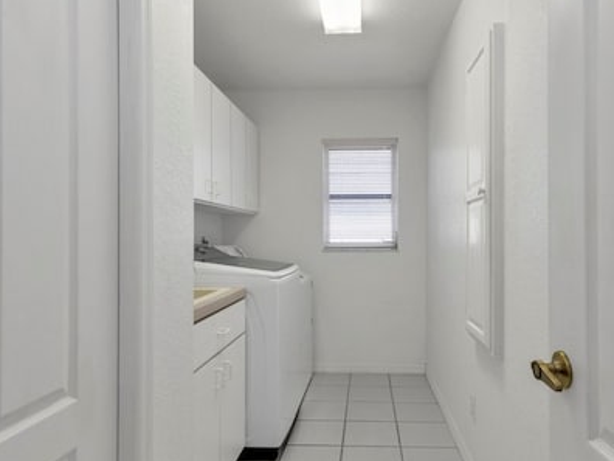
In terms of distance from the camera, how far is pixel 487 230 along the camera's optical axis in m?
1.78

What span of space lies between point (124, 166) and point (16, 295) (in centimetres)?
40

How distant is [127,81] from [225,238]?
311cm

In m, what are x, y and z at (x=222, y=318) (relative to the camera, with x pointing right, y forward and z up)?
(-0.36, 2.01, -0.38)

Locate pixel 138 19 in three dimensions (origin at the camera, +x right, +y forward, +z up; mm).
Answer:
(-372, 1072, 471)

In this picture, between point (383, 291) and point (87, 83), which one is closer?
point (87, 83)

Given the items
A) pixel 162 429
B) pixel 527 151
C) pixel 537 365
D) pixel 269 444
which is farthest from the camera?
pixel 269 444

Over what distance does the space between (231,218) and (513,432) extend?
3071 mm

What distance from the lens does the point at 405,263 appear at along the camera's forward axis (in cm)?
400

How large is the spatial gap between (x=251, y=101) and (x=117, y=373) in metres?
3.41

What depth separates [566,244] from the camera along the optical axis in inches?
29.8

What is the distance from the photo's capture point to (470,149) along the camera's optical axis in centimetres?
214

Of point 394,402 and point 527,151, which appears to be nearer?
point 527,151

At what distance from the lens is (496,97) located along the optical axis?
5.63 feet

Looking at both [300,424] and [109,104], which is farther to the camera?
[300,424]

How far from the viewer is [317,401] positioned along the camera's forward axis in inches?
130

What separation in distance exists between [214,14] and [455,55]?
1.43 meters

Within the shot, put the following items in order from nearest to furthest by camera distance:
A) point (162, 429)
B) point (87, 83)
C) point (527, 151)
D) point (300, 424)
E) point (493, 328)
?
1. point (87, 83)
2. point (162, 429)
3. point (527, 151)
4. point (493, 328)
5. point (300, 424)

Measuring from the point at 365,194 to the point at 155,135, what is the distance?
3.11 metres

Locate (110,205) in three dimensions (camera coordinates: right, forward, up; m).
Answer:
(-0.43, 1.04, 0.05)

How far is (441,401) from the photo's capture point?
10.0ft

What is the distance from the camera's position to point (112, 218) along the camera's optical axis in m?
1.05

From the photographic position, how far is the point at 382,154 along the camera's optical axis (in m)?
4.11
